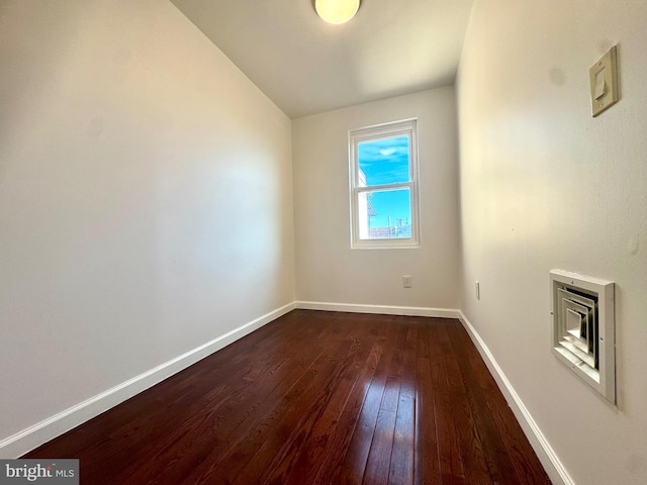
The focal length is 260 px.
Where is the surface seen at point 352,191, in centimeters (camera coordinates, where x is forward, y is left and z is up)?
(304, -34, 60)

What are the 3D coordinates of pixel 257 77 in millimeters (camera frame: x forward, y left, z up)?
(2459, 630, 1573)

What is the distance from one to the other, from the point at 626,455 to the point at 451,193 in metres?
2.41

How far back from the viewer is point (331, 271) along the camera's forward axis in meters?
3.09

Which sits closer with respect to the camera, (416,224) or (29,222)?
(29,222)

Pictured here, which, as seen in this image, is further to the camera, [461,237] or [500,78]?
[461,237]

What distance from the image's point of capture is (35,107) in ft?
3.56

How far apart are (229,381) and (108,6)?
2.15 m

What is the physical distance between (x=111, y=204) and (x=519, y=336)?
2076 millimetres

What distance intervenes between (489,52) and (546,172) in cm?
101

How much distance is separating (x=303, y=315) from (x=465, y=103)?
252cm

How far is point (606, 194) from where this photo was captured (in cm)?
60

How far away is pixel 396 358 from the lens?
70.2 inches

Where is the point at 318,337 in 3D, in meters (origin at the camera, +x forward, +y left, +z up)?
(2.21, 0.04, -0.82)

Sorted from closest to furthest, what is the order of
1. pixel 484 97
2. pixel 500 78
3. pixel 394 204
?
pixel 500 78, pixel 484 97, pixel 394 204

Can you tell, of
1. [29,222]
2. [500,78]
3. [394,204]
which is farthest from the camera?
[394,204]

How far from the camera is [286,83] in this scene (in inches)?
101

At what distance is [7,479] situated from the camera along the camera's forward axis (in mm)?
905

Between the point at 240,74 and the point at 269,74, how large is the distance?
0.87 ft

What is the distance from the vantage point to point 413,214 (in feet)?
9.37

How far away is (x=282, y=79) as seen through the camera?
2.49m

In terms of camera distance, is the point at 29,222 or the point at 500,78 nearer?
the point at 29,222

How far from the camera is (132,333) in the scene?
56.2 inches
